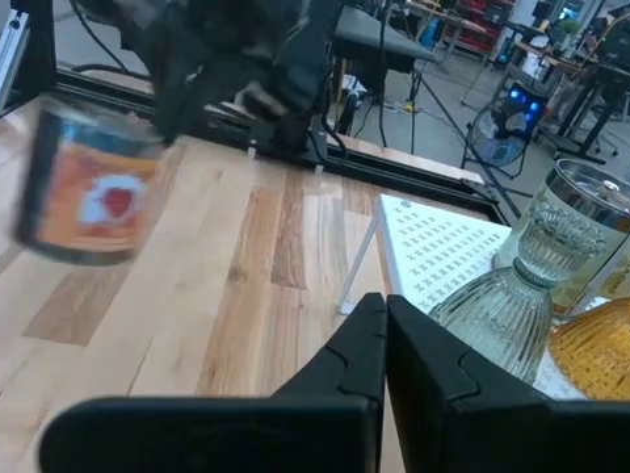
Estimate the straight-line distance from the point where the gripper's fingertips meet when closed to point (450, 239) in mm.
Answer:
252

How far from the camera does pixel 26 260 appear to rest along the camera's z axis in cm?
38.7

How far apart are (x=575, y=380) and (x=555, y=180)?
0.119 m

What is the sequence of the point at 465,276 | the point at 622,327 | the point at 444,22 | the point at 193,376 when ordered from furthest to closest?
the point at 444,22, the point at 193,376, the point at 465,276, the point at 622,327

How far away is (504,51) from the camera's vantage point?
14.055 feet

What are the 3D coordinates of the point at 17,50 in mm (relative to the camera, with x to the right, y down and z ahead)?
(-374, -235, 569)

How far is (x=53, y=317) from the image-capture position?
34.8 cm

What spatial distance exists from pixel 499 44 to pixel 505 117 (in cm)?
126.0

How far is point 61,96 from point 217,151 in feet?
0.749

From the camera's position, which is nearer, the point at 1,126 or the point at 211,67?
the point at 211,67

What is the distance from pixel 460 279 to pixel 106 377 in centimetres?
26.4

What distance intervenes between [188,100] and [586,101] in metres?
4.796

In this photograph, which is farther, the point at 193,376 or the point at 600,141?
the point at 600,141

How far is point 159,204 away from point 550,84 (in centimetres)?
419.6

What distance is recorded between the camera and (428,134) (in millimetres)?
3643

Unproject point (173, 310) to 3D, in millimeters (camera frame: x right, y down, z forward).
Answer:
(-123, 65, 385)

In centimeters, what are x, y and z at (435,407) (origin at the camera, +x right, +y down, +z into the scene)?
(1.8, 2.5, 6.2)

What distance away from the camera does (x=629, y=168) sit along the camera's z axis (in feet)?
11.773

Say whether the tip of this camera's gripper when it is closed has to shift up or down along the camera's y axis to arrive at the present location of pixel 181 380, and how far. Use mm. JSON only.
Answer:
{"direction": "down", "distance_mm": 90}

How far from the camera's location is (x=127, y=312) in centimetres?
37.1

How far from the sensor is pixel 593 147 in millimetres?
4089

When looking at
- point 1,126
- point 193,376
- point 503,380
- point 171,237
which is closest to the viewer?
point 503,380

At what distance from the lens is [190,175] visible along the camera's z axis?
0.574 metres

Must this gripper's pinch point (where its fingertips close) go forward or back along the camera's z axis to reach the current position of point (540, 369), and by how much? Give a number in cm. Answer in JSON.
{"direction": "forward", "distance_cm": 13.7}

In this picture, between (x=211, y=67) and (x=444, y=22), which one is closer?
(x=211, y=67)

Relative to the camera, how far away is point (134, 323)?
363mm

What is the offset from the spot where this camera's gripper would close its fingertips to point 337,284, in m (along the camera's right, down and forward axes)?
(0.008, 0.034, 0.367)
